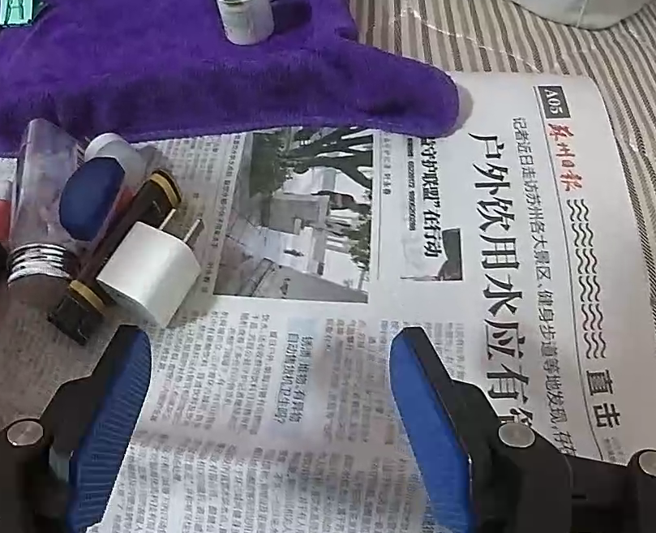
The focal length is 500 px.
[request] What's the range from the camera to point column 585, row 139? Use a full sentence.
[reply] Point column 585, row 139 lies at roughly 20.0 cm from the camera.
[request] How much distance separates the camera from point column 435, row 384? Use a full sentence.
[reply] The estimated depth of point column 435, row 384 from the camera is 9.7 cm.
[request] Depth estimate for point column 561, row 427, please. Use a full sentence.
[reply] From where the picture was taken, point column 561, row 427 is about 14.9 cm away.
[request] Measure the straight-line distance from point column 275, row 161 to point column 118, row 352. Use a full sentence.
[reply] The 3D distance between point column 275, row 161 and point column 118, row 352 comes to 13.6 cm.
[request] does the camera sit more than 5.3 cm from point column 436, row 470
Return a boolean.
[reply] true
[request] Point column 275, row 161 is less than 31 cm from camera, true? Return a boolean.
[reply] true
